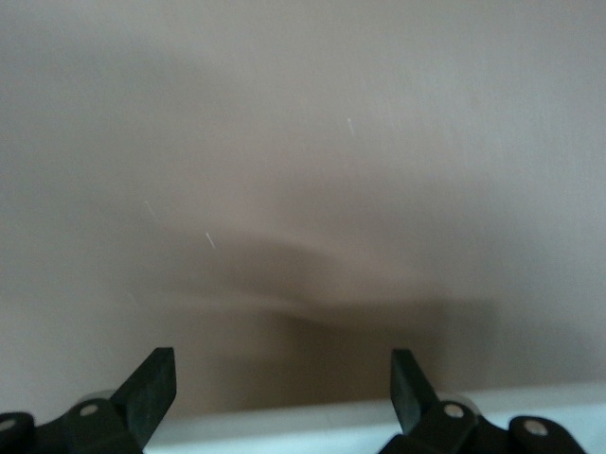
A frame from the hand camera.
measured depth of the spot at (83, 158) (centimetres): 18.3
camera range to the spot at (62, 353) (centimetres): 21.9
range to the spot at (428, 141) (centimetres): 19.1
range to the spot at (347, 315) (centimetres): 22.3
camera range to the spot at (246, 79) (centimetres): 17.6
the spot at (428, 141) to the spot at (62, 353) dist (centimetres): 24.5
